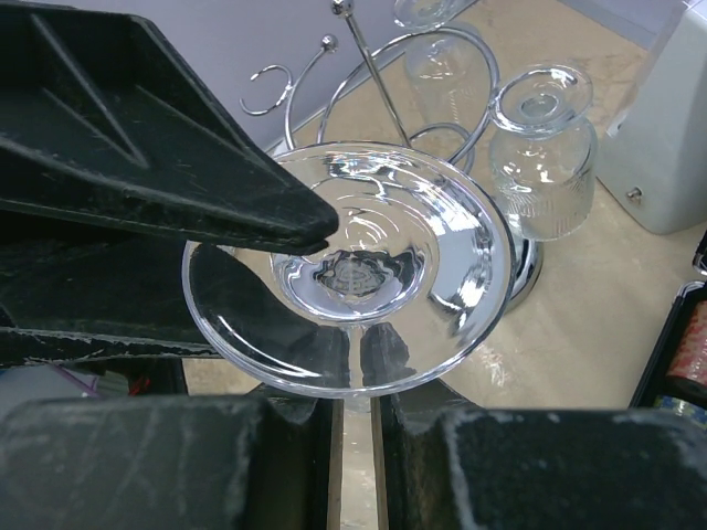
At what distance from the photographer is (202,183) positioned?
8.2 centimetres

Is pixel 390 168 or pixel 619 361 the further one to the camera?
pixel 619 361

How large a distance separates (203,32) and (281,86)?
0.138 meters

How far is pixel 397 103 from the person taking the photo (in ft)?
2.084

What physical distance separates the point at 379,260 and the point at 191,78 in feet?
0.206

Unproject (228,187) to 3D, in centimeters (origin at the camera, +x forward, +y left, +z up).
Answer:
(8.3, 2.6, 1.6)

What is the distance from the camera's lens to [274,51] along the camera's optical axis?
65.4 centimetres

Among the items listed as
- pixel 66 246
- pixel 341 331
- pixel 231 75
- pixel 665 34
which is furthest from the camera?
pixel 231 75

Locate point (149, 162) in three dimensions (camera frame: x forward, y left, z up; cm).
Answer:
(8.3, 4.1, 2.1)

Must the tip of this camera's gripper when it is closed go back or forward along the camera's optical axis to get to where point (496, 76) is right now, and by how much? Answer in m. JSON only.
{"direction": "forward", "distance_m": 0.117}

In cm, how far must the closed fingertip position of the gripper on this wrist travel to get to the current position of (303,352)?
6.1

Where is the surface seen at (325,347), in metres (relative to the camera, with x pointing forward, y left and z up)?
(0.088, 0.007, -0.015)

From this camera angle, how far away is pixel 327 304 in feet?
0.313

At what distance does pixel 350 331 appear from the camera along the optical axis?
87mm

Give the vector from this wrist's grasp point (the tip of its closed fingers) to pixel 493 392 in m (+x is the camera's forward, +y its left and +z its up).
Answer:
(0.262, -0.126, -0.097)

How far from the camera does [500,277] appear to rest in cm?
8.7

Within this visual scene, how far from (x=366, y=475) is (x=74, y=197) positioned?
1.358 ft

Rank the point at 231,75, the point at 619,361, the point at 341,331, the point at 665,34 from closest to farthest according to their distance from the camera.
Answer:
the point at 341,331 < the point at 665,34 < the point at 619,361 < the point at 231,75

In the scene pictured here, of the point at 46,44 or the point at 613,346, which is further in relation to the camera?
the point at 613,346

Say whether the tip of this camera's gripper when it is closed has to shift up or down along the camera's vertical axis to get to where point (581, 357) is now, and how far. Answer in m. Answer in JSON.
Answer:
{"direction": "down", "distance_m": 0.060}

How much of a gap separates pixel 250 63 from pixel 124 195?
0.663 meters

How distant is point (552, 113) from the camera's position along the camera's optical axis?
0.241 meters

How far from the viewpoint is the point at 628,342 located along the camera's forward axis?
0.382m

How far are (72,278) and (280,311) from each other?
0.051 m

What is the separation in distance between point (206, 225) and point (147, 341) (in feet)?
0.114

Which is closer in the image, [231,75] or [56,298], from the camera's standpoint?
[56,298]

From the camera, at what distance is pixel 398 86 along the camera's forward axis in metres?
0.650
